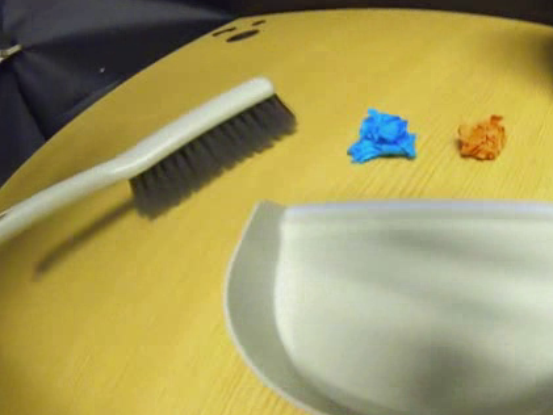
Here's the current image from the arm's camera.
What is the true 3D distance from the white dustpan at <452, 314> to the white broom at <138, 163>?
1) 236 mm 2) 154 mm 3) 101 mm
1)
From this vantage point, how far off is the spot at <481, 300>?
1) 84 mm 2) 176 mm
2)
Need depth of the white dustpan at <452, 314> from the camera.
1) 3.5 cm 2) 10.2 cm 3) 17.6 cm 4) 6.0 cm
3)
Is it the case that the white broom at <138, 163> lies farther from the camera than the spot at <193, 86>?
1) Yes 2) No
2)
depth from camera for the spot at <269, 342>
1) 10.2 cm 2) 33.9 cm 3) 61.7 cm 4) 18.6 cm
4)
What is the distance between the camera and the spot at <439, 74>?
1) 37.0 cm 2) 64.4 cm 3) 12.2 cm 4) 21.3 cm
1)
